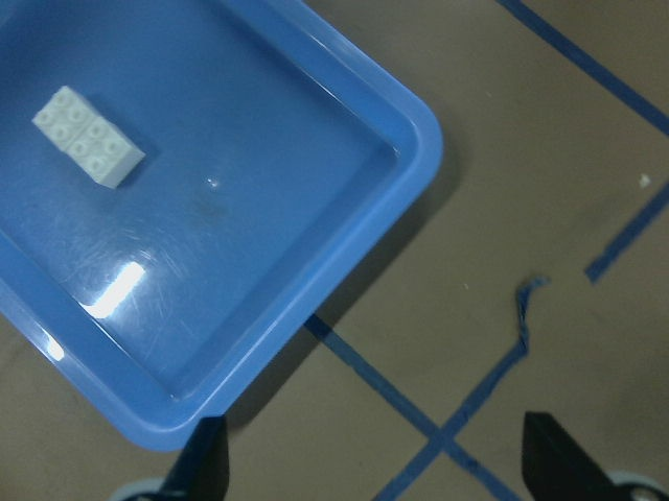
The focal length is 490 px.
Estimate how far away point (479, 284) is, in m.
0.300
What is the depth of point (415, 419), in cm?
29.8
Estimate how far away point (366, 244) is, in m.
0.276
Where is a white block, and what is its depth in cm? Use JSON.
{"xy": [68, 120], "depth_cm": 31.7}
